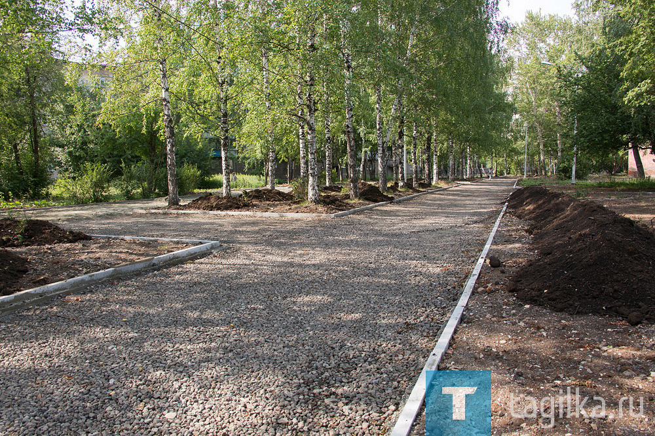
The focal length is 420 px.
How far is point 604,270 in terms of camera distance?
4.73 m

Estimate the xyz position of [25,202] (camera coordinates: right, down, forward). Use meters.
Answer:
(-13.63, -0.70, 19.02)

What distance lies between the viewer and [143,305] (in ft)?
16.8

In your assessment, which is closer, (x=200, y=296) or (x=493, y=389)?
(x=493, y=389)

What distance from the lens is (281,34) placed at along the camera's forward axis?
48.6 feet

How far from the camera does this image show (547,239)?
7.69m

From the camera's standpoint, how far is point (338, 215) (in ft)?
47.2

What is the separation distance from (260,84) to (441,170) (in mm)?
61649

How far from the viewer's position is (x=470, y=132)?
37125 mm

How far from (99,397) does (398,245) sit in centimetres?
677

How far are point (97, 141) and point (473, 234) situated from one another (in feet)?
85.9

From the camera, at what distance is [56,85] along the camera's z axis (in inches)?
963

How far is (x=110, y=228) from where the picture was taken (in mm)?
11906

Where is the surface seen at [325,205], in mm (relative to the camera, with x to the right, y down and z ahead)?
(-61, -450, 15625)

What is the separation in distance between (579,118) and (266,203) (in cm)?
2001

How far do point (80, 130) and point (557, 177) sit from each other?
4713cm

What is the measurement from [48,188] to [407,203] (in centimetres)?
2042

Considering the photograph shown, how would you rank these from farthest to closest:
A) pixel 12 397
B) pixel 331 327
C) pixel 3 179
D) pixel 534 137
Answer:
pixel 534 137
pixel 3 179
pixel 331 327
pixel 12 397

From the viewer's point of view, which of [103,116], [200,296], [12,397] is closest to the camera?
[12,397]

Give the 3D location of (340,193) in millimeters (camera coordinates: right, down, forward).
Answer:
(719, -1315, 22531)

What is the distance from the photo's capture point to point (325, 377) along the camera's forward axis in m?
3.30

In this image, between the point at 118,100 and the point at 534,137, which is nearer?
the point at 118,100

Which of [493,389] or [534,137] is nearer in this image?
[493,389]
